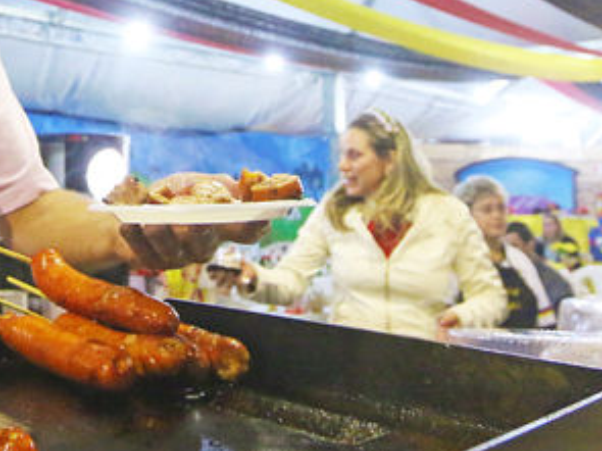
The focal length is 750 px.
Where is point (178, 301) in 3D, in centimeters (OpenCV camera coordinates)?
(-38, 23, 230)

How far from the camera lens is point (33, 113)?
10.2m

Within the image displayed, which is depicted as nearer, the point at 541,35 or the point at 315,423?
the point at 315,423

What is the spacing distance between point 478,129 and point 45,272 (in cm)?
1650

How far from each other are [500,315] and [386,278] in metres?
0.72

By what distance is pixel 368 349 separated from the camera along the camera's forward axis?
1870 millimetres

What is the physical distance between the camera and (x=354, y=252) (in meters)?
5.30

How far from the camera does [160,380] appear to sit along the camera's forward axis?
6.03 feet

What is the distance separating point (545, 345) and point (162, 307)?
1.70 metres

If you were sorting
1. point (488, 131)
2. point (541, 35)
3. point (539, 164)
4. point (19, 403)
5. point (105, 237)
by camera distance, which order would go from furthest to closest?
1. point (539, 164)
2. point (488, 131)
3. point (541, 35)
4. point (105, 237)
5. point (19, 403)

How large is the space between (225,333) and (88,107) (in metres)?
9.17

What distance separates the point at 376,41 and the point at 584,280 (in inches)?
183

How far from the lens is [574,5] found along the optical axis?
264 inches

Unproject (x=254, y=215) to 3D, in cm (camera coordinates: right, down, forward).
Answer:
(-11, -2, 161)

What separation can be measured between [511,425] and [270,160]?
12470mm

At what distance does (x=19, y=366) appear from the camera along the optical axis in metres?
1.95

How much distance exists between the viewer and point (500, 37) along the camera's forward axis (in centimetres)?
1231

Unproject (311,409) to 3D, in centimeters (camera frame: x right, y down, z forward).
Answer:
(0, 41, 185)

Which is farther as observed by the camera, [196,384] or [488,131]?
[488,131]

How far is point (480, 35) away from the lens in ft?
38.7

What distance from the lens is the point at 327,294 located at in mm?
8265

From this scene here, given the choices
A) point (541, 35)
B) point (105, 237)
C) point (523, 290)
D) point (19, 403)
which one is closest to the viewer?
point (19, 403)
